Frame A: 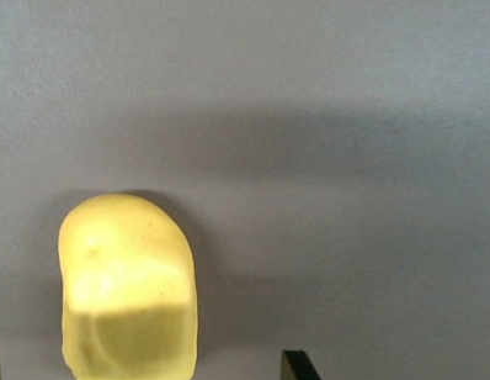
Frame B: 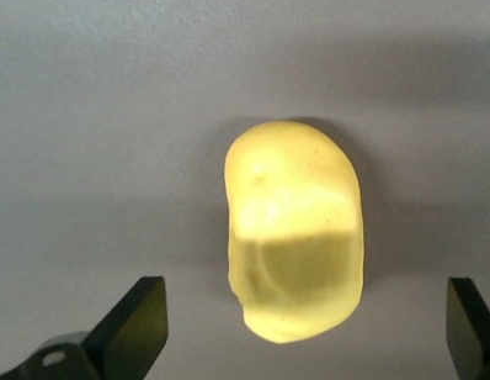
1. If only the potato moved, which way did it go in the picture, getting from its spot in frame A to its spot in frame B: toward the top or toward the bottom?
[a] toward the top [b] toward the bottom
a
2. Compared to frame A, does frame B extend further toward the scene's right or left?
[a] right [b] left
b
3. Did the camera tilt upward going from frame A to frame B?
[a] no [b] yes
a
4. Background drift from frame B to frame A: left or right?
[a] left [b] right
a
